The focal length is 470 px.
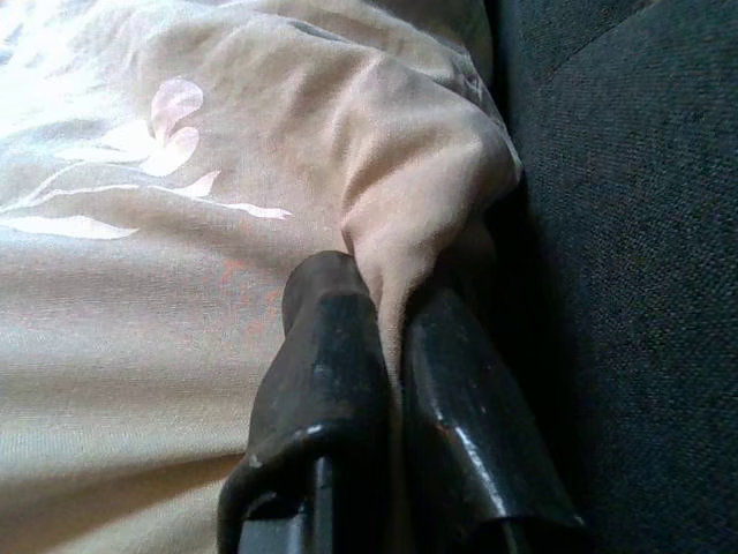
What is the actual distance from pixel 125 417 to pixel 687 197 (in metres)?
0.13

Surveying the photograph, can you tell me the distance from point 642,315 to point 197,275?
0.337ft

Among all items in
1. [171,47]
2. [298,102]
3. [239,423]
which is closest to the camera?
[239,423]

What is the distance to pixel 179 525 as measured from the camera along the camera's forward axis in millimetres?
83

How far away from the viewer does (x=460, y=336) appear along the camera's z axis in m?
0.06

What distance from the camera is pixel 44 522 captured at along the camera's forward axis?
0.09 m

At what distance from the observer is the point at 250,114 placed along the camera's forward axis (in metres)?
0.13

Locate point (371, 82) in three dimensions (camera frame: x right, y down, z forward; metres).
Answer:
(0.001, -0.044, 0.106)

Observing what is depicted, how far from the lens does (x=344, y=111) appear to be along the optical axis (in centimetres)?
10.7

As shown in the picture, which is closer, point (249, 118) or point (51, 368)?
point (51, 368)

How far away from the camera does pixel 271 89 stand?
0.414 ft

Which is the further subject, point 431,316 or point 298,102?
point 298,102

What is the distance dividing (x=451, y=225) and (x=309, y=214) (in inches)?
1.69

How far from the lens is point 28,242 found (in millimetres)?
111

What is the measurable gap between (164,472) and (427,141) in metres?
0.08

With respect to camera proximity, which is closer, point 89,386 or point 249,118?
point 89,386

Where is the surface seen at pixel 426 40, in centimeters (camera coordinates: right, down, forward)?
(2.1, -8.1, 16.1)

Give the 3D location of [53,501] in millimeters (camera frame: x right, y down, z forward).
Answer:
(-59, 43, 88)

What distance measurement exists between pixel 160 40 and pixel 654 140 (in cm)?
15.0

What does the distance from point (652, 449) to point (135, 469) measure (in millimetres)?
106

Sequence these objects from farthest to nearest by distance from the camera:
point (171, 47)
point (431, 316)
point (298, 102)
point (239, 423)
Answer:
point (171, 47), point (298, 102), point (239, 423), point (431, 316)

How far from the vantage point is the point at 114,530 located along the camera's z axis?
0.09 metres

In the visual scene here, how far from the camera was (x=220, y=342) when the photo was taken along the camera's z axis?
0.316ft
